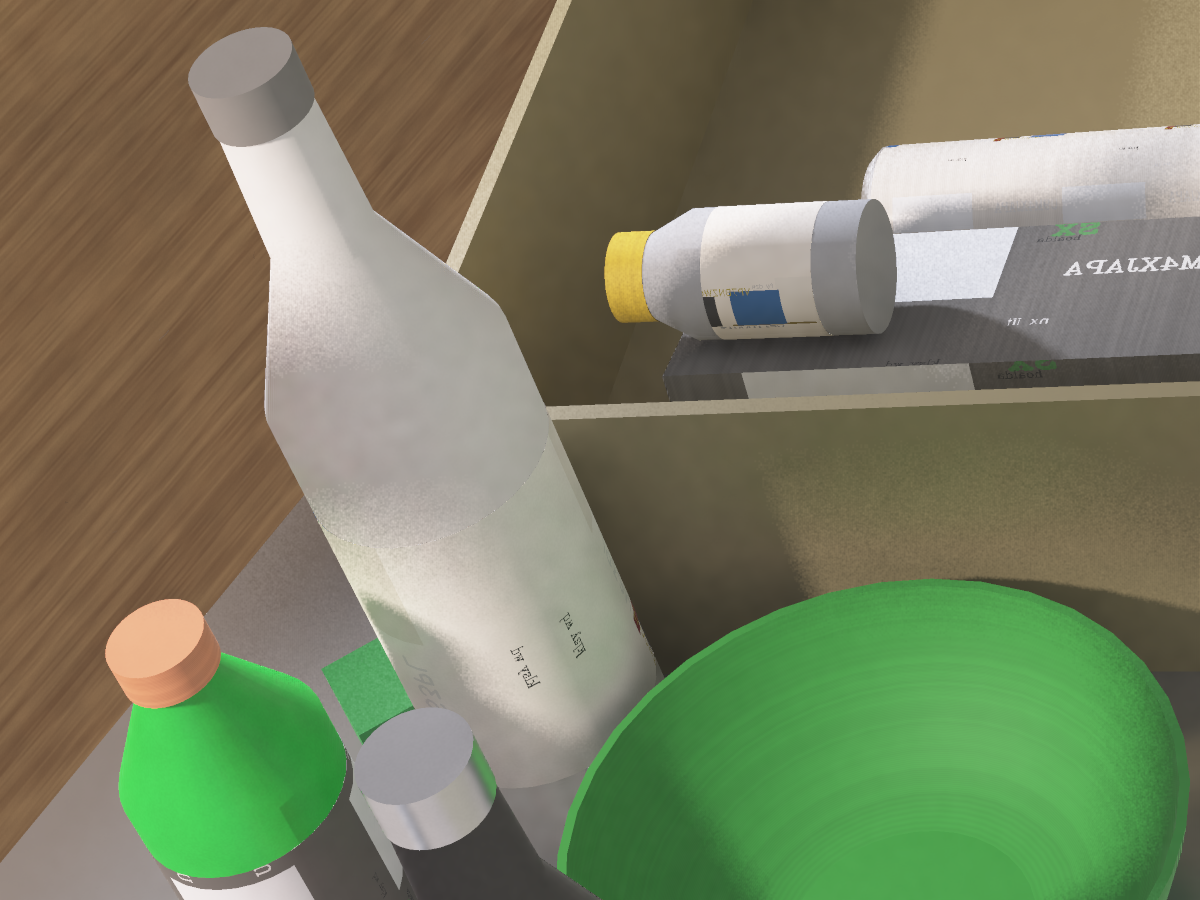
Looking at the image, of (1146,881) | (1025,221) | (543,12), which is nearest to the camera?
(1146,881)

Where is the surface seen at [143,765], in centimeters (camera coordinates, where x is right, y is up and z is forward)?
(-13.1, -9.1, 96.5)

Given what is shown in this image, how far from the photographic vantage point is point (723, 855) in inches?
40.72

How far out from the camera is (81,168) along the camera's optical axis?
1.402 m

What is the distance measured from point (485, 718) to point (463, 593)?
0.055 meters

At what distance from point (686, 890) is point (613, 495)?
127mm

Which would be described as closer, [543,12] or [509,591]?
[509,591]

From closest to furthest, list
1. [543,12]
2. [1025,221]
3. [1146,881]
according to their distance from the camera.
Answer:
[1146,881] < [1025,221] < [543,12]

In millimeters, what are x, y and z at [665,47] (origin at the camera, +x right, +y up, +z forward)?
(25, 154, 1286)

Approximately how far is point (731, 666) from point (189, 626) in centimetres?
18.2

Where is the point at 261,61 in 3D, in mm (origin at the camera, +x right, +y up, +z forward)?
(-91, 104, 901)

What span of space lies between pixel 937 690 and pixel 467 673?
5.81 inches

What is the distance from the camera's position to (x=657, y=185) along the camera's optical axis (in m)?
1.275

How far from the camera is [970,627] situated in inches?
40.55

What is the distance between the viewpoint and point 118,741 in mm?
1179

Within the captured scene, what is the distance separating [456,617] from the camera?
0.994 m

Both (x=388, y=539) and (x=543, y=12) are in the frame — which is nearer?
(x=388, y=539)

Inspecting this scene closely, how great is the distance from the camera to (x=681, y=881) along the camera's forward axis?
102.5cm

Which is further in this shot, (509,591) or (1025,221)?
(1025,221)

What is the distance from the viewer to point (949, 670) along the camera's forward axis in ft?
3.404

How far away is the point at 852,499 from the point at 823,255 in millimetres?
82

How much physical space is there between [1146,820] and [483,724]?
0.664ft

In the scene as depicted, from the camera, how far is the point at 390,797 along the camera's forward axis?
788mm
